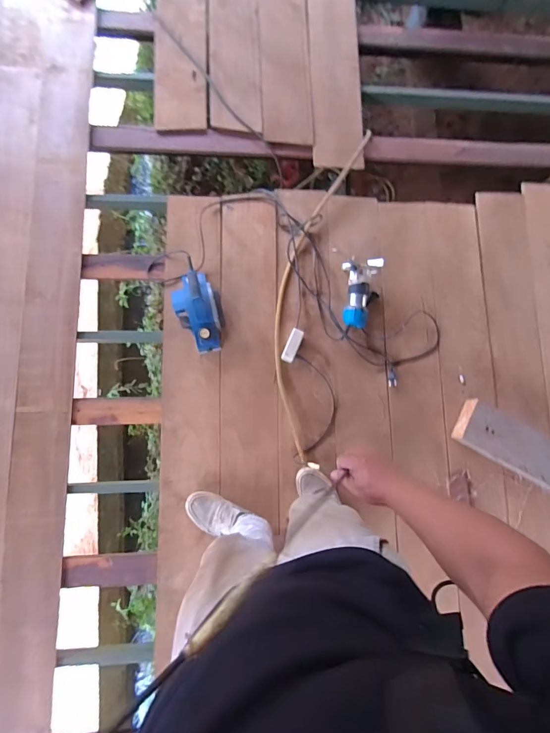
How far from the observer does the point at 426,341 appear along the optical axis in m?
1.322

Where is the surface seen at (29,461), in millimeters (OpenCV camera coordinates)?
(-734, 285, 1161)

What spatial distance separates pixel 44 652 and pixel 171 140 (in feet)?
5.451

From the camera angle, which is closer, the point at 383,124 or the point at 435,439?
the point at 435,439

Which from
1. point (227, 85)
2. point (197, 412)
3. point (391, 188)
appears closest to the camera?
point (197, 412)

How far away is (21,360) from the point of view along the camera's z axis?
121.0cm

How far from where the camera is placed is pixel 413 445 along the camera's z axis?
128.2cm

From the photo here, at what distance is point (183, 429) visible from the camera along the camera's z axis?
1229 mm

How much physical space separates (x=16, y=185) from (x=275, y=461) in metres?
1.227

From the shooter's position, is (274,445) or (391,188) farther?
(391,188)

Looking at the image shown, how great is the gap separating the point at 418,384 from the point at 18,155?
1.525 meters

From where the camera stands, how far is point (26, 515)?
114.0 centimetres

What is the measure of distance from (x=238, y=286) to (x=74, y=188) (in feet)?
2.091

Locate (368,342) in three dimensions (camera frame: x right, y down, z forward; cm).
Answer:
(31.3, -7.9, 130.2)

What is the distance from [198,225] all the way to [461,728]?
133.8 cm

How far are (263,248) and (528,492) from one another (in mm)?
1199

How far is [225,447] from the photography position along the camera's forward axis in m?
1.226

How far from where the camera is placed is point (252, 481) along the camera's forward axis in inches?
47.89

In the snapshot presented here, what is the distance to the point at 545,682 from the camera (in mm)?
208

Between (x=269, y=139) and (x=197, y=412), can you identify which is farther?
(x=269, y=139)

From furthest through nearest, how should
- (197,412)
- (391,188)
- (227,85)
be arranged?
(391,188)
(227,85)
(197,412)

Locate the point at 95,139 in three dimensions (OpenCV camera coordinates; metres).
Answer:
(-0.627, -0.793, 1.354)

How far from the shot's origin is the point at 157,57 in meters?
1.363
